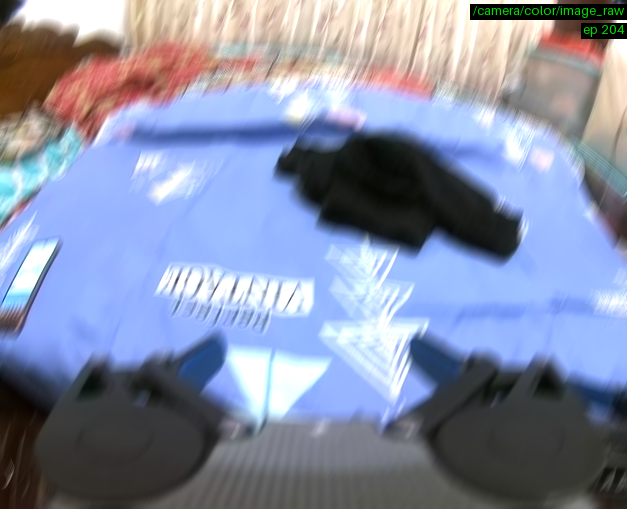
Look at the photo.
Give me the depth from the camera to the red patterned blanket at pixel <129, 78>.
25.1 inches.

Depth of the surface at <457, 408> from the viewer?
2.6 inches.

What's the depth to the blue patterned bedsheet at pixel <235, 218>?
15.0 inches.

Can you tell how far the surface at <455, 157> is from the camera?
24.4 inches.

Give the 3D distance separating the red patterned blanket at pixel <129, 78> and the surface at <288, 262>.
35.3 inches.

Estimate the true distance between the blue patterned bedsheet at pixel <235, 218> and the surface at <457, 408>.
14.4 inches.

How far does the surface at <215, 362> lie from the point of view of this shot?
4.9 inches.

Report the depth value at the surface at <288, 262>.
13.0 inches.

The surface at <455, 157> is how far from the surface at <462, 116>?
6.5 inches.

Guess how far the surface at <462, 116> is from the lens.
25.8 inches.

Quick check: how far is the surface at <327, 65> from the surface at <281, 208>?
33.1 inches.

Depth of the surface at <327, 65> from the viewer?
35.4 inches.

